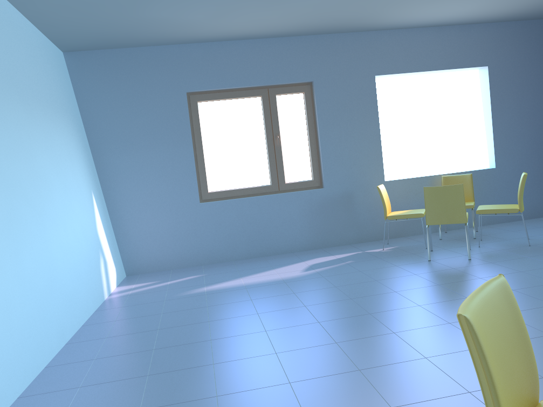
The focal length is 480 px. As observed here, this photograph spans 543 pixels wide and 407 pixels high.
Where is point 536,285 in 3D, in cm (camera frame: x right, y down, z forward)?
(188, 58, 339)

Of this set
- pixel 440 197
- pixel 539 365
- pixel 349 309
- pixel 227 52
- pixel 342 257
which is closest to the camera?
pixel 539 365

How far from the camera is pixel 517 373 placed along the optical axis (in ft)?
3.72

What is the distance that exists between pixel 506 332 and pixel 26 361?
2.49m

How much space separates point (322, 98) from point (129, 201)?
251 cm

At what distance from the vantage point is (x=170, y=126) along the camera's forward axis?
5.35 meters

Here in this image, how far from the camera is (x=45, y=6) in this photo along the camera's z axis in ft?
12.5

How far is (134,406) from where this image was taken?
7.38 ft

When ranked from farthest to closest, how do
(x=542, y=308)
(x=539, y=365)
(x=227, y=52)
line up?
(x=227, y=52) > (x=542, y=308) > (x=539, y=365)

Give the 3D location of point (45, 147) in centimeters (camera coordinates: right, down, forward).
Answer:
(-169, -42, 358)

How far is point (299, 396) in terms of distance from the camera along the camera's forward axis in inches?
85.2

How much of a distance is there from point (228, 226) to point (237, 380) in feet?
10.5

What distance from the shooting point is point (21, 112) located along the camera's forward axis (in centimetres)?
325

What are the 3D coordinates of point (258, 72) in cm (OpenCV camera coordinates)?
(-15, -150, 547)

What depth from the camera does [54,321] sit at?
10.2 ft

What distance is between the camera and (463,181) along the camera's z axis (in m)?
5.66

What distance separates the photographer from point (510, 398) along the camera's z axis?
1.06 meters

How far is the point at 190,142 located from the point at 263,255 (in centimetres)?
155

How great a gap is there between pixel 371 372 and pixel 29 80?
3.20m

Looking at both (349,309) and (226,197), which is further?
(226,197)

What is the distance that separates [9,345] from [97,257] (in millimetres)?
1862

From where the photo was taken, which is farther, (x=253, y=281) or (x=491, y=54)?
(x=491, y=54)

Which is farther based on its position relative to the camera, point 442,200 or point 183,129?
point 183,129
